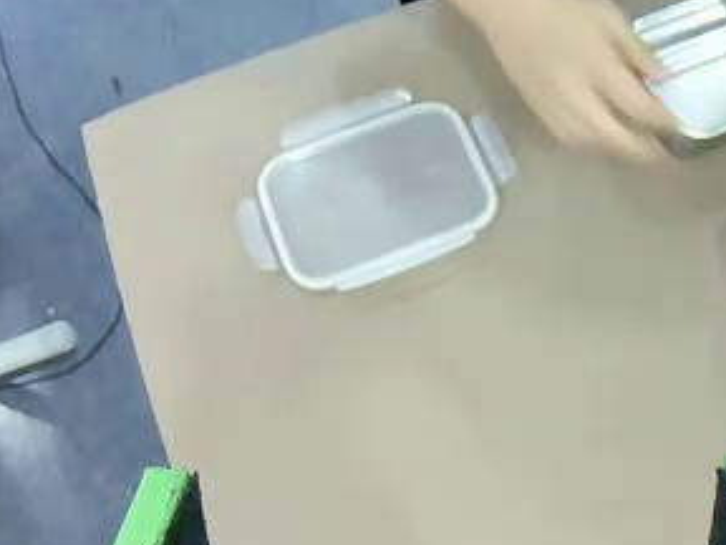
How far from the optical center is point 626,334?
27.97 inches

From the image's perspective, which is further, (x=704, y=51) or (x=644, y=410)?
(x=704, y=51)

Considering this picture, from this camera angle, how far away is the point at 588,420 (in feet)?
2.269

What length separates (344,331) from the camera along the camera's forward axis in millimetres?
737

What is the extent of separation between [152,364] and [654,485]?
0.414 metres

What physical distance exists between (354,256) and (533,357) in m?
0.168

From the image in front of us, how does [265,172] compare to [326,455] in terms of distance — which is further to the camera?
[265,172]

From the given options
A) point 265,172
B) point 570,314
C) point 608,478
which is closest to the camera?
point 608,478

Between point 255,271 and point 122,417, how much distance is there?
39.81 inches

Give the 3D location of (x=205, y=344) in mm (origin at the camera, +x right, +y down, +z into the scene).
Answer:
(-130, 59, 746)

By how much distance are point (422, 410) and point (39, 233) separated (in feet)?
4.363

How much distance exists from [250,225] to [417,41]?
23.0 cm

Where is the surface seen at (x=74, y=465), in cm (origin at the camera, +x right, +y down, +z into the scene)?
(-54.7, 36.3, 164.6)

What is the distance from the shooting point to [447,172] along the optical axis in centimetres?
76.8

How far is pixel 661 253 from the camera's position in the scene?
0.730 m

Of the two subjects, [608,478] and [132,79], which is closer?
[608,478]

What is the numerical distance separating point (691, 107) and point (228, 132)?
1.375ft

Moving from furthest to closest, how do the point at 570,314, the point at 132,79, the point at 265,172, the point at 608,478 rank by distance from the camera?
the point at 132,79 > the point at 265,172 > the point at 570,314 > the point at 608,478

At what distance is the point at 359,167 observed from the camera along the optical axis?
78.0cm

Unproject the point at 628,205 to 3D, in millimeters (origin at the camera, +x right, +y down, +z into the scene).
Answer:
(224, -56, 747)

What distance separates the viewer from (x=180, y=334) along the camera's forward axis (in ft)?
2.466

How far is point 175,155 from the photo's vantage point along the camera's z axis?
0.809 metres

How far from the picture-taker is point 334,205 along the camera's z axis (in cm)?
77.0
